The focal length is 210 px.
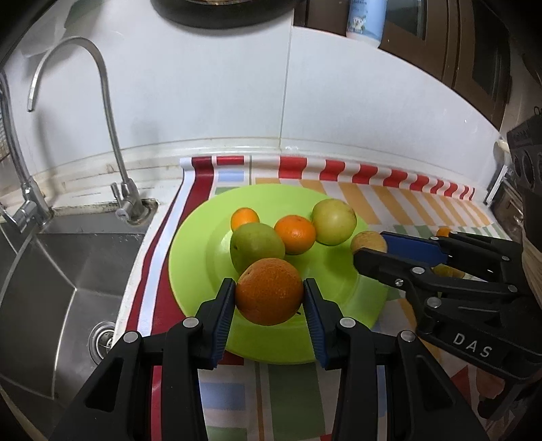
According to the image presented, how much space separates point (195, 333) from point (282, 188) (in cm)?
23.3

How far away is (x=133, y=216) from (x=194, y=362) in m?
0.271

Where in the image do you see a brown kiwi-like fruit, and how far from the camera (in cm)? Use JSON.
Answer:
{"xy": [368, 242], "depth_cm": 14.3}

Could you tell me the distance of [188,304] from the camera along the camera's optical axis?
0.149 meters

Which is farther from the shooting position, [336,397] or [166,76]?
[166,76]

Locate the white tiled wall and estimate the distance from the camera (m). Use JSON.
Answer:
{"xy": [220, 95], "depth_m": 0.250}

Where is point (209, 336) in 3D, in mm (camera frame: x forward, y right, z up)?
(71, -23, -41)

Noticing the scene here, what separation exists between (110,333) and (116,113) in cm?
32.2

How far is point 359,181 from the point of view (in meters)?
0.345

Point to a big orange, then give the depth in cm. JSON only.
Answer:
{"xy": [269, 295], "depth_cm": 10.1}

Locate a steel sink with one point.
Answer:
(58,271)

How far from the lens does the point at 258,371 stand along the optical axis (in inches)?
5.14

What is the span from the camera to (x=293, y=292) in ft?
0.345

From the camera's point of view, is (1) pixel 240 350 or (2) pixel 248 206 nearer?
(1) pixel 240 350

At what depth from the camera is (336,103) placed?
26.8 centimetres

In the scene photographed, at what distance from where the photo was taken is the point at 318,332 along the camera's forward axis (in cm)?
7.7

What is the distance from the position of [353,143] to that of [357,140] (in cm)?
1.1

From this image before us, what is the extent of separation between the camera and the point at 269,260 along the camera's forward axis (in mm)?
118

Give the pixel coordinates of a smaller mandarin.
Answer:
[245,218]

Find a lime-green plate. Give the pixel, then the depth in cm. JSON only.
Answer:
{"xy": [200, 271], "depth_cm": 17.9}

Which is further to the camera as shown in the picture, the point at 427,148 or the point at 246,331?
the point at 427,148

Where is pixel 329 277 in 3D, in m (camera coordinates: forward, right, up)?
(0.195, 0.060, -0.047)

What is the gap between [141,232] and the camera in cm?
24.9
